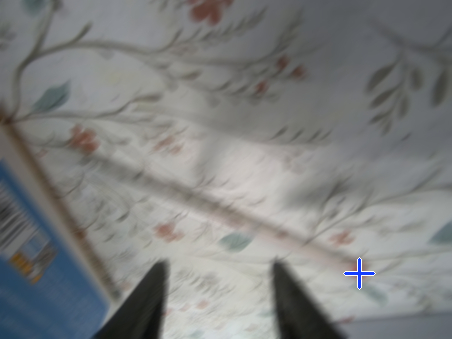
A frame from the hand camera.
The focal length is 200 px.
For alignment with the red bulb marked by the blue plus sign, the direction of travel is right.
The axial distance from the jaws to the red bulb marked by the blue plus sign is 1.9 cm.
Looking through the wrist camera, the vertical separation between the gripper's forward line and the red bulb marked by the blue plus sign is 3.1 cm down.
